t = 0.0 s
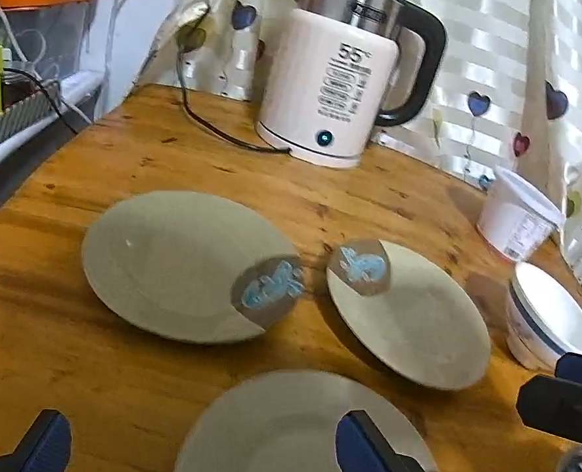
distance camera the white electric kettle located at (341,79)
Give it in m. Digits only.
0.435
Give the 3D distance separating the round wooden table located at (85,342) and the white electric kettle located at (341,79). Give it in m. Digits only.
0.379
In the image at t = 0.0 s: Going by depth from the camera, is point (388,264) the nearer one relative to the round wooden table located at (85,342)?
No
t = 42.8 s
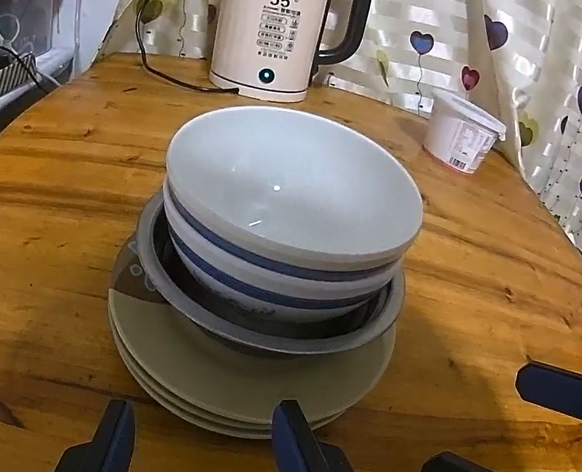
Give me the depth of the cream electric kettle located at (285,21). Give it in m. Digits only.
0.473
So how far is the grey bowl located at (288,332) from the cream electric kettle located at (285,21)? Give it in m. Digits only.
0.451
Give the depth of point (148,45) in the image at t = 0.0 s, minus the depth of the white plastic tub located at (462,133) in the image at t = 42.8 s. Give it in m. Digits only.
0.090
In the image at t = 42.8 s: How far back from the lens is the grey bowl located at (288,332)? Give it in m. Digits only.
0.151
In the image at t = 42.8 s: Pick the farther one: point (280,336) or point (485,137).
point (485,137)
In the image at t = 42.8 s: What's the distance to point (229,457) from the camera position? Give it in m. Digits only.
0.160
